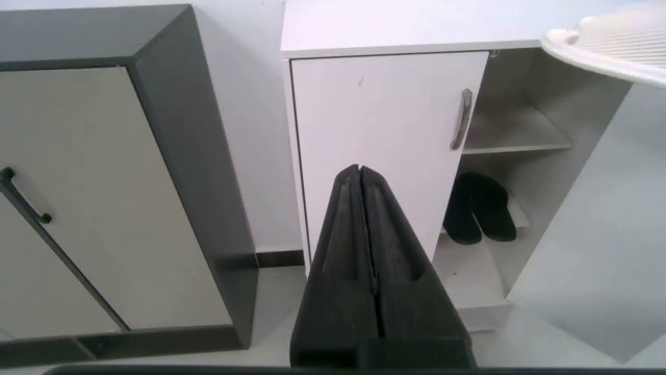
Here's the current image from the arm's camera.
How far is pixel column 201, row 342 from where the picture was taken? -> It's 81.1 centimeters away.
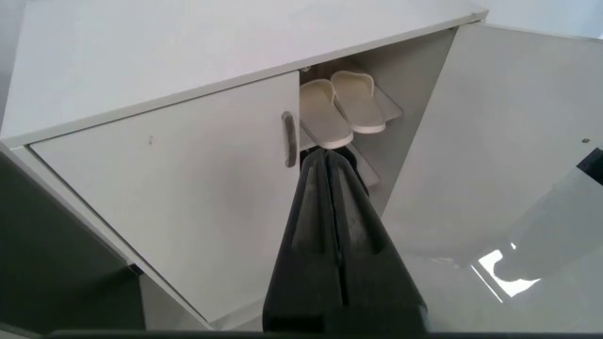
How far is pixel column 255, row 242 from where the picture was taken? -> It's 50.2 centimeters away.
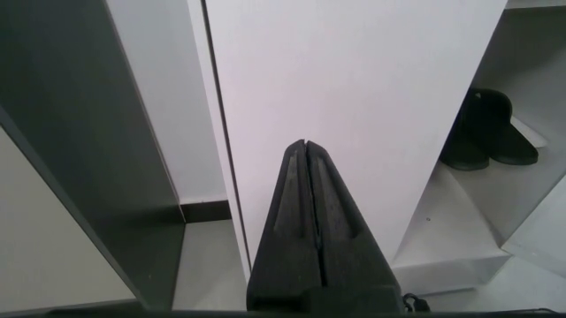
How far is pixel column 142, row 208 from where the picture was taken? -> It's 46.9 centimeters away.
